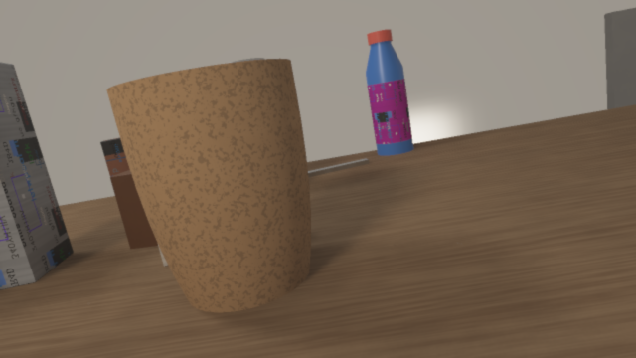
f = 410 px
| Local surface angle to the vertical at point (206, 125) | 1° |
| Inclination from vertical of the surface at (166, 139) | 1° |
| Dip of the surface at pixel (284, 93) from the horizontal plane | 89° |
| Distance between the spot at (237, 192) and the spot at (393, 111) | 36.6 centimetres |
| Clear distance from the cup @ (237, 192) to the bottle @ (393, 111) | 28.8 centimetres |
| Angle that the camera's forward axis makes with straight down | 78° |
